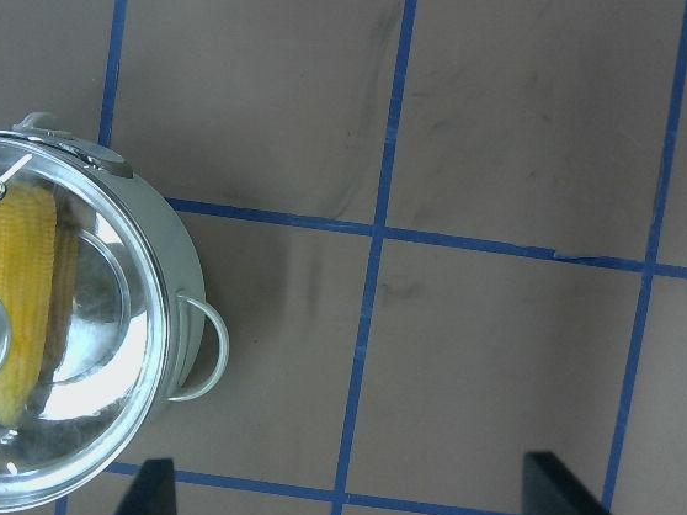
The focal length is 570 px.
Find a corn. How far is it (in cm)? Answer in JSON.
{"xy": [16, 224], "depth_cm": 39.3}
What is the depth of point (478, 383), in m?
0.494
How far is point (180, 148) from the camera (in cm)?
48.3
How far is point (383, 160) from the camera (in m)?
0.482
